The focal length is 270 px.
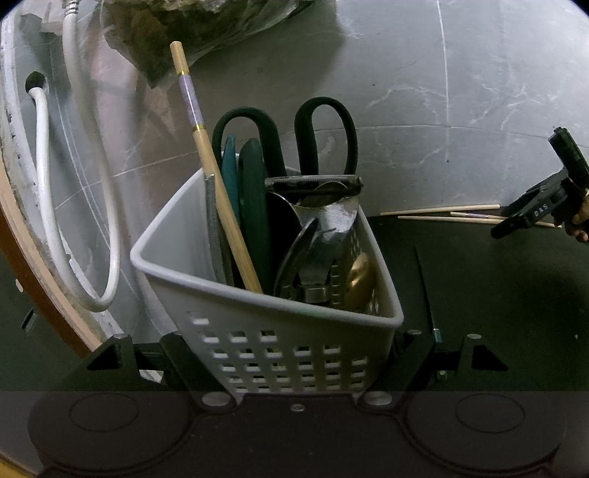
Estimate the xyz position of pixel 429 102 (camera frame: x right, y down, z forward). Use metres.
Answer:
(0.185, -0.213, 0.317)

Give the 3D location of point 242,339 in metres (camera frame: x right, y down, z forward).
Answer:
(-0.019, 0.030, 0.092)

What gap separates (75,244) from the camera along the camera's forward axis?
1.177ft

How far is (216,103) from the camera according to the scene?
0.320m

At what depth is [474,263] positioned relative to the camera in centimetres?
29.9

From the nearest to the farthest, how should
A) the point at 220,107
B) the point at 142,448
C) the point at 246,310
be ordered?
the point at 142,448, the point at 246,310, the point at 220,107

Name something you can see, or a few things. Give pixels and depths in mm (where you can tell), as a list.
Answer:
- matching banded chopstick (217, 195)
- white basket (236, 305): 84 mm

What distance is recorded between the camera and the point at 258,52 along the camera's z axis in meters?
0.281

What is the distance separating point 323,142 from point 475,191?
273 millimetres

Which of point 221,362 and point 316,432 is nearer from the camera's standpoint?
point 316,432

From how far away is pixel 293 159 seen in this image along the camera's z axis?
0.365 meters

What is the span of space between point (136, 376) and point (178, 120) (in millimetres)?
364

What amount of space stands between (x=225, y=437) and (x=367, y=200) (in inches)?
15.43

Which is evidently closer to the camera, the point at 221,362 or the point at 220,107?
the point at 221,362

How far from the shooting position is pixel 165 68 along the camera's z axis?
202 mm

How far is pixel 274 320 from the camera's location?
0.086 meters

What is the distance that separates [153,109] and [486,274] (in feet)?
1.616

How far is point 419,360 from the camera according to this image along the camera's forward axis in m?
0.078
